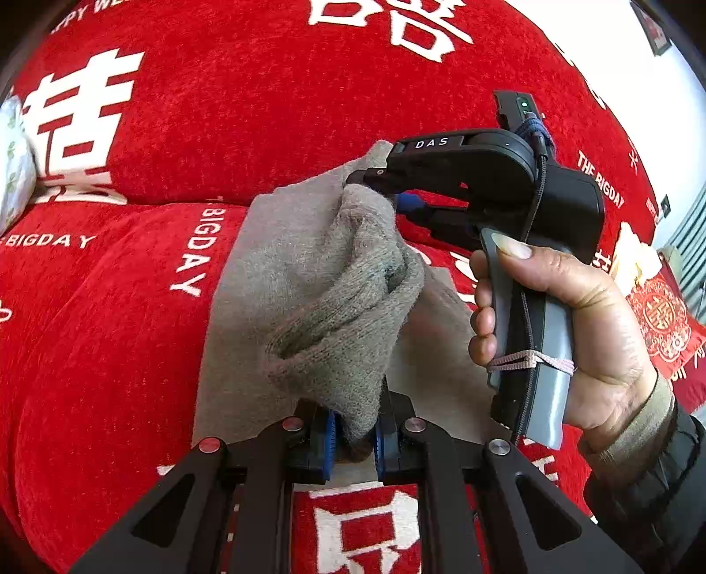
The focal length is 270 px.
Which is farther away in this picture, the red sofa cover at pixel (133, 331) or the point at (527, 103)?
Probably the red sofa cover at pixel (133, 331).
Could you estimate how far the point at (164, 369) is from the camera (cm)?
Around 16.5 centimetres.
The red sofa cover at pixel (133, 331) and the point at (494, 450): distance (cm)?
That's roughly 25.7 centimetres.
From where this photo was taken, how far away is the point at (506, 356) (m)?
0.118 metres, roughly.
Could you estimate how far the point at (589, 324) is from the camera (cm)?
Roughly 9.3 centimetres from the viewpoint.
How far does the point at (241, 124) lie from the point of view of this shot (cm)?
Roughly 26.4 centimetres.
